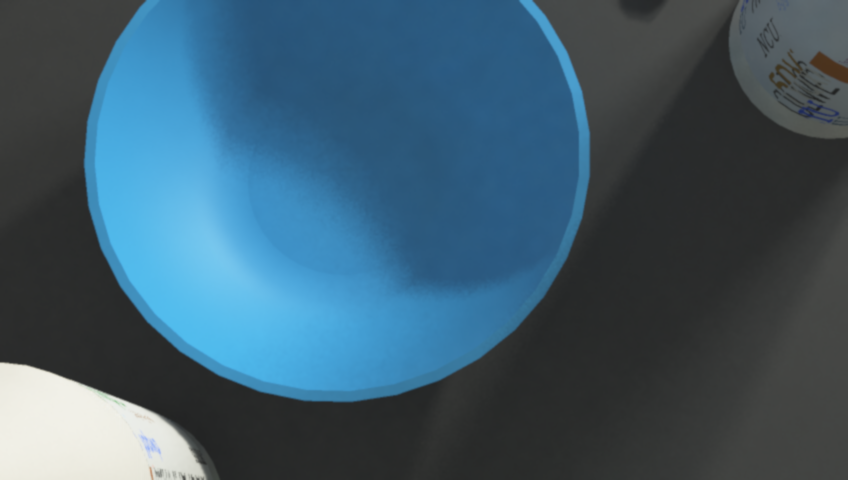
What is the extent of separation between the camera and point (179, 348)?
375 millimetres

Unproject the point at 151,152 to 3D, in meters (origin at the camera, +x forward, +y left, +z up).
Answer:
(0.407, 0.083, 0.027)

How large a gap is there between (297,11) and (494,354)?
0.12m

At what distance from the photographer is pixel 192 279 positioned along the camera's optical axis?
0.40 meters

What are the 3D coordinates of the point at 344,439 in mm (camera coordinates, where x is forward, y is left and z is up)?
(410, 24, -61)

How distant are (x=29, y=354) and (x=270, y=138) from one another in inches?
3.98

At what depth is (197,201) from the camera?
0.42m

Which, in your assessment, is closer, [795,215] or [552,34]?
[552,34]

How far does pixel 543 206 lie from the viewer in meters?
0.40

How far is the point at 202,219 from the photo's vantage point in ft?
1.36

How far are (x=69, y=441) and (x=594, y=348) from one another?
192mm

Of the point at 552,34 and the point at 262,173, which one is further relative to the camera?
the point at 262,173

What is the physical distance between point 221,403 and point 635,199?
146 mm

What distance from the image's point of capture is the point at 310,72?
429 mm

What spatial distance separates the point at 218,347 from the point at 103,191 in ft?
0.18

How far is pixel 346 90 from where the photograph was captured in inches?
16.87

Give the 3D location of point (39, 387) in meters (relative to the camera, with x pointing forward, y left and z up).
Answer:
(0.280, 0.081, -0.031)

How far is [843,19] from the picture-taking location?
0.35 meters

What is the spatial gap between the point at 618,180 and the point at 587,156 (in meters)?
0.04

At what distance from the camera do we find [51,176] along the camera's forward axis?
427 millimetres
